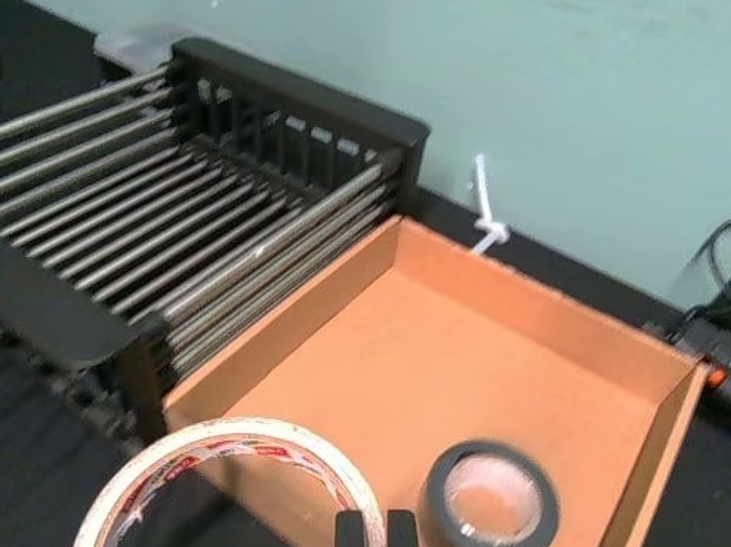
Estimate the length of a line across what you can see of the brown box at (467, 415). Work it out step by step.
Real size ≈ 20.1 cm
Edges: (285, 301), (647, 528)
Size in the image = sqrt((647 - 285)^2 + (528 - 301)^2) = 427 px
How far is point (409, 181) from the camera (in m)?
0.370
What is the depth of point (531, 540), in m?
0.244
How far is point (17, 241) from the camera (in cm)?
37.0
